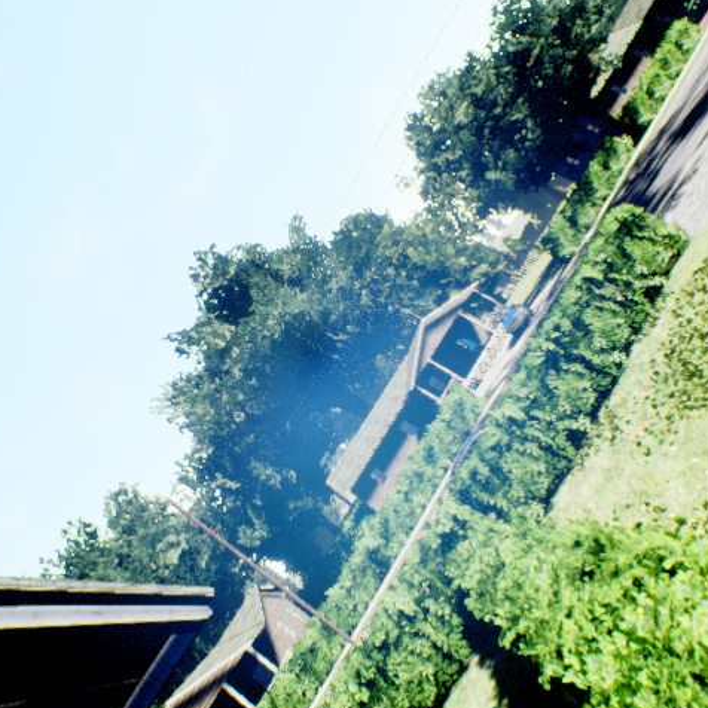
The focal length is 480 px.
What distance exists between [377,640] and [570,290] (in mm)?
9745

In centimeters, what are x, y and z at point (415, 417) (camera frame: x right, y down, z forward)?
(548, 578, 4430)

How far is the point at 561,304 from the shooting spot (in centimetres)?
1274

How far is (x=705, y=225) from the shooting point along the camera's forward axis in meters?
12.6

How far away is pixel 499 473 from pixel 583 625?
8.27m

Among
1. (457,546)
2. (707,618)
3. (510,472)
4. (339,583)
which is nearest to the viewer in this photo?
(707,618)

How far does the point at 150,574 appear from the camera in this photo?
57451mm

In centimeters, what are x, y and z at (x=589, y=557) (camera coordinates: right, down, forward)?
(209, 182, 449)

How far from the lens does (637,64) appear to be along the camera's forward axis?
48.3 metres

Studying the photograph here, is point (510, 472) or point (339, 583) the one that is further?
point (339, 583)

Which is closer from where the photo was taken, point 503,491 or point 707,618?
point 707,618

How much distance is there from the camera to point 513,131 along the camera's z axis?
135ft

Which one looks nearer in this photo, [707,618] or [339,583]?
[707,618]

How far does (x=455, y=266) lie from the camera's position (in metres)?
67.6

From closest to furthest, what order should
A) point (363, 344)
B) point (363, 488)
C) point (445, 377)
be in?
point (363, 488)
point (445, 377)
point (363, 344)

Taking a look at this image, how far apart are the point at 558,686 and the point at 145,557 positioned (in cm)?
6802

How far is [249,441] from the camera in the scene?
54.6m

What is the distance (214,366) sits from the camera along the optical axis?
219 ft

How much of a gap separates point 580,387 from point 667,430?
11.6 ft

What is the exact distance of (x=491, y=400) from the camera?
92.2 ft

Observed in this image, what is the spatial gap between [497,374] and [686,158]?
16786 millimetres

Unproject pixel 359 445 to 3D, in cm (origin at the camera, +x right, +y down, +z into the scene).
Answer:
(35, 876, 4586)

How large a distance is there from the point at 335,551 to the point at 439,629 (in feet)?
159
